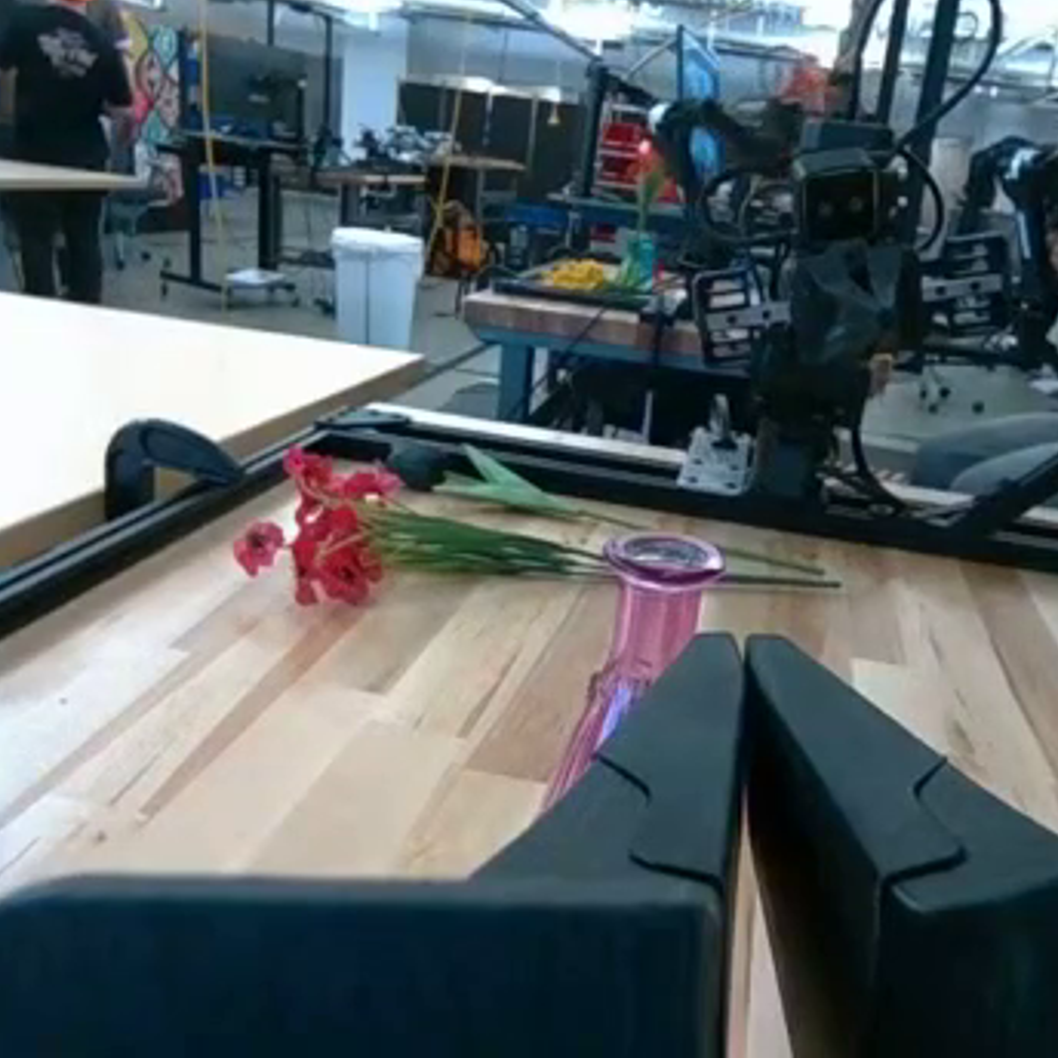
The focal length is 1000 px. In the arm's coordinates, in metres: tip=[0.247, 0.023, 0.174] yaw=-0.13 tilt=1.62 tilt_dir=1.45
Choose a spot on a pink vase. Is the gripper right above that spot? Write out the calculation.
Pink vase: pixel (668, 567)
Spot straight below the gripper: below the picture
Gap right in the picture ≈ -0.003 m
Gap up in the picture ≈ 0.149 m
Picture right, in the arm's axes = (cos(yaw), sin(yaw)) = (cos(-0.13), sin(-0.13)) = (0.992, -0.130)
Picture up, in the arm's axes = (-sin(yaw), cos(yaw)) = (0.130, 0.992)
Move = gap right · picture right + gap up · picture up = -0.003 · (0.992, -0.130) + 0.149 · (0.130, 0.992) = (0.016, 0.148) m
Goal = tip + move = (0.247, 0.023) + (0.016, 0.148) = (0.263, 0.171) m
Length of the move = √(0.016² + 0.148²) = 0.149 m
Lined up (within 0.02 m)? 0.149 ≥ 0.02, so no
